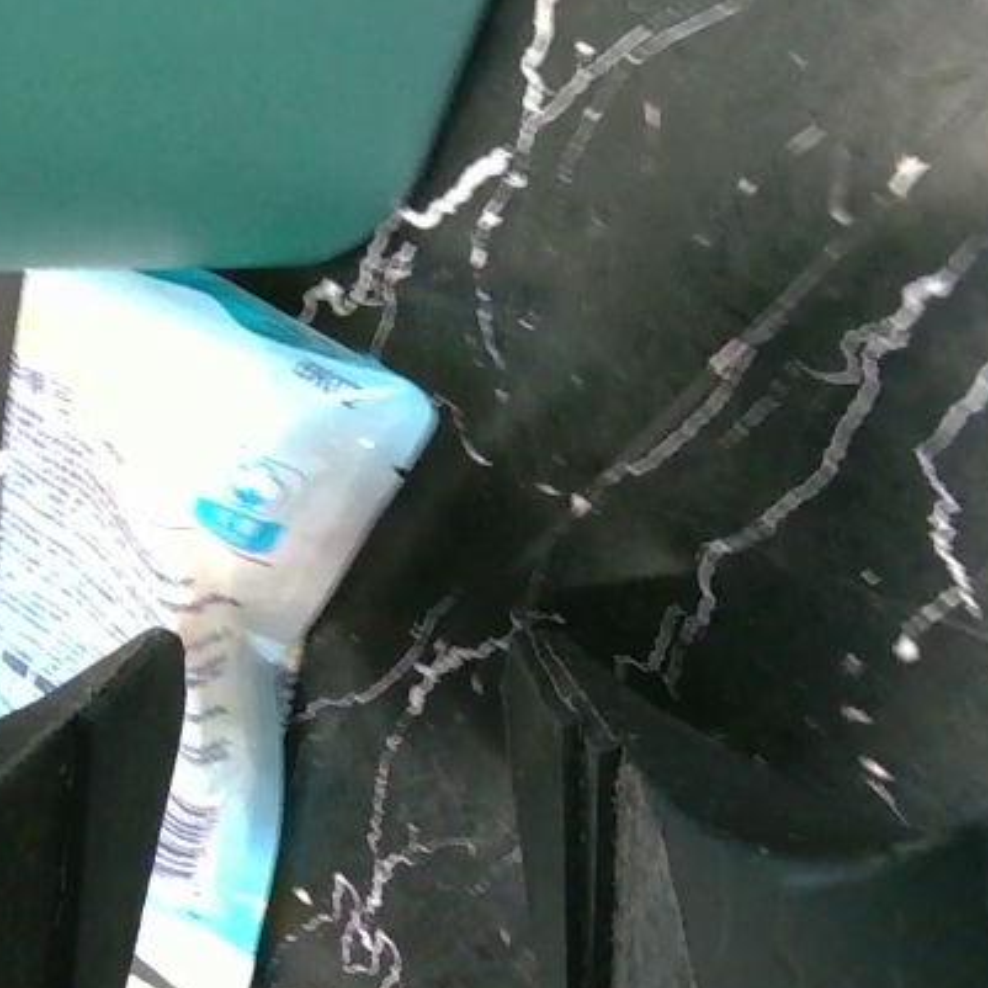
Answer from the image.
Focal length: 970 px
Question: I need to line up with the blue-and-white packet. How far sideways, in m?
Answer: 0.02 m left

Question: Would a 0.035 m advance of the TCP along its approach vector fall short of the blue-and-white packet? (yes/no)
Answer: no

